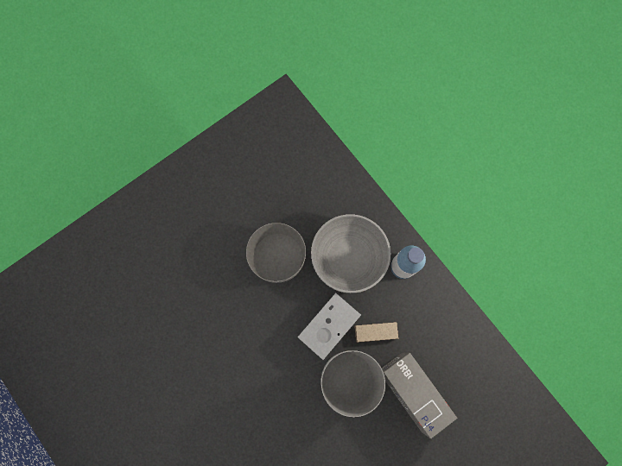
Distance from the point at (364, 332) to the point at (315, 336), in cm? Approx. 10.6 cm.
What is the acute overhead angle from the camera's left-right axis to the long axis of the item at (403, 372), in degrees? Approx. 55°.
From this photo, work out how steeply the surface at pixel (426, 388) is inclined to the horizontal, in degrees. Approx. 0°.
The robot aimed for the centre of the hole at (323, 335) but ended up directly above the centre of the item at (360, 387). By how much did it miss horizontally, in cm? Approx. 10.1 cm.
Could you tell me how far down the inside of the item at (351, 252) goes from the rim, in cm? Approx. 6.9 cm.
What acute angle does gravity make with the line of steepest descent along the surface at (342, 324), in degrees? Approx. 90°.
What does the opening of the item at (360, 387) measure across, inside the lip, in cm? Approx. 11.4 cm.
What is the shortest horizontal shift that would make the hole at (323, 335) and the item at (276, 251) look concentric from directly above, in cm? Approx. 19.4 cm.
